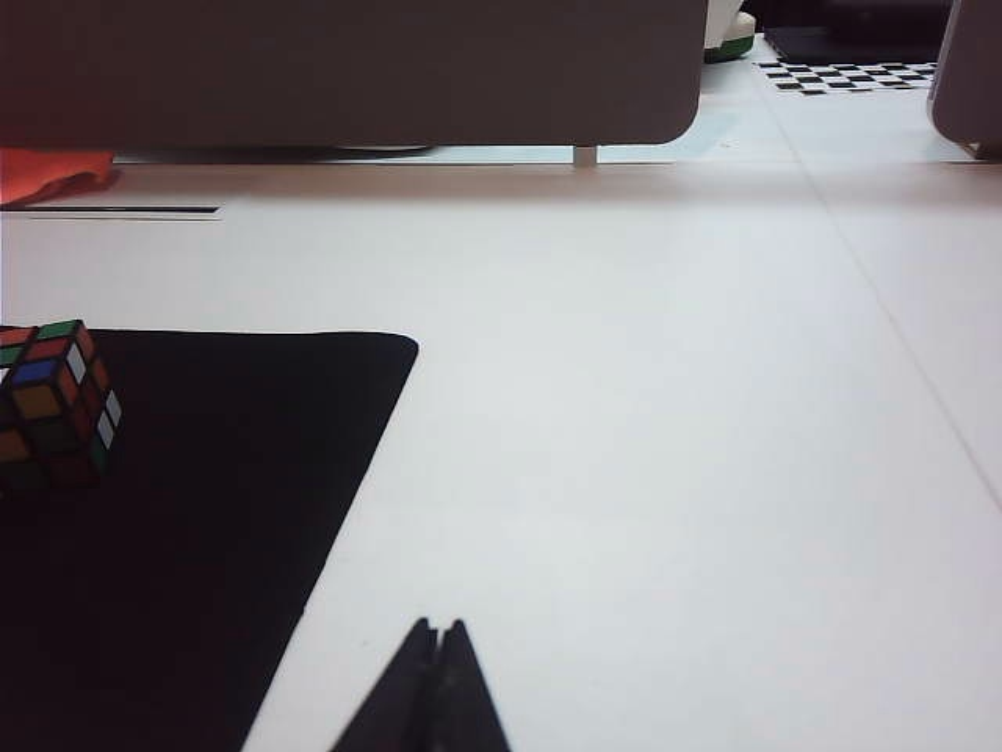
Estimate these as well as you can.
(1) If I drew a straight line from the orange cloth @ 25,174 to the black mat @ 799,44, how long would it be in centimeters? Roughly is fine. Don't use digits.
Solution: one hundred six centimetres
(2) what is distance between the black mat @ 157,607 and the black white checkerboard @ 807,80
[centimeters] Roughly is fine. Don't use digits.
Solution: ninety-eight centimetres
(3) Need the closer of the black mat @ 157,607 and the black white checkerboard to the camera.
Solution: the black mat
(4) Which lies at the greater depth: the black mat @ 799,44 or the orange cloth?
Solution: the black mat
